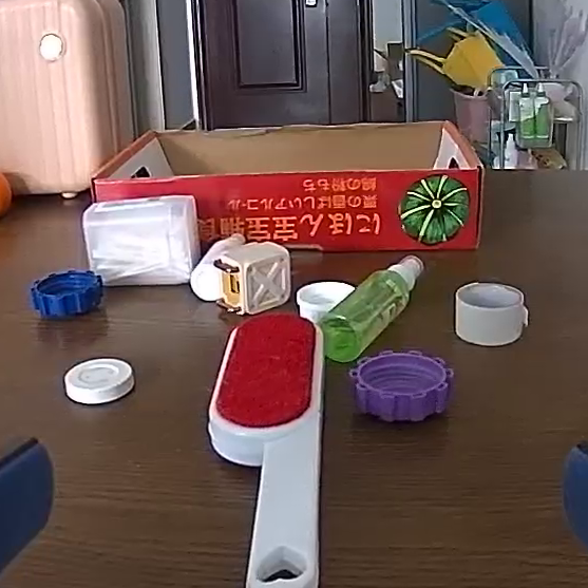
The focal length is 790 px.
Input: For a narrow frame that holds only half the photo, right or left, which half should go in so the blue cap at (64, 291) is included?
Output: left
Input: If you walked around to the far side and faced the camera, would the white lid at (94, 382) be on your right or left relative to the green bottle at (363, 316)?
Output: right
Input: Does nudging the green bottle at (363, 316) on its right side, as the camera sees it, move it farther or closer, relative to the white lid?
Output: closer
Input: Which has less clearance from the photo's top edge, the white lid or the blue cap at (64, 291)?
Output: the blue cap
Input: A scan reads the image's pixels row by row starting from the bottom. Which does it reach first, the blue cap at (64, 291) or the white lid?
Output: the white lid
